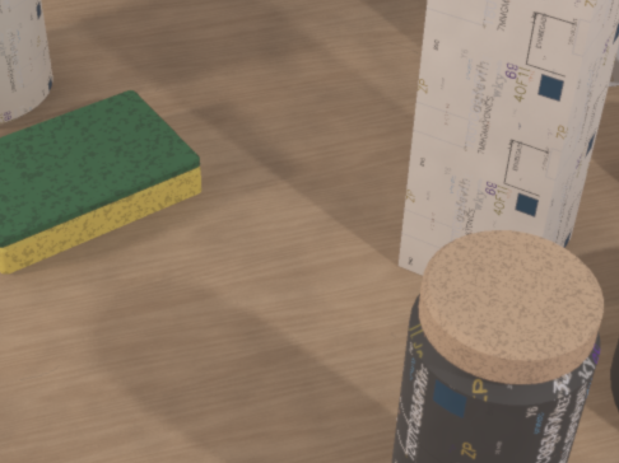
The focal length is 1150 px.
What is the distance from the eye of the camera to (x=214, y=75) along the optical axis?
0.689 m

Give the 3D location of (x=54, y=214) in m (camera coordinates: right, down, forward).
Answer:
(-0.124, -0.008, 0.559)

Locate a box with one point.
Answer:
[519,47]

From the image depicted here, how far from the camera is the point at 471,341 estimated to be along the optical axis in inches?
13.63

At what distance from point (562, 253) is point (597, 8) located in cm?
11.8

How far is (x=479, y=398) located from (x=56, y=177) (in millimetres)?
298

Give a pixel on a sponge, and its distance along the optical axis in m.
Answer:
(69, 179), 0.578 m

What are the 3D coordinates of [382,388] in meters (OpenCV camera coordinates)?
(0.033, 0.070, 0.517)

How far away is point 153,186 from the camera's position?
0.586 meters

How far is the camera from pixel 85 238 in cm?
57.7

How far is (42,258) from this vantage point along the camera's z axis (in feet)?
1.862

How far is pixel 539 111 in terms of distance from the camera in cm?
47.5

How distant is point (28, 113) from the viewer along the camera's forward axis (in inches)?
25.87

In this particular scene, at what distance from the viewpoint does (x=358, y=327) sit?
54.3 cm
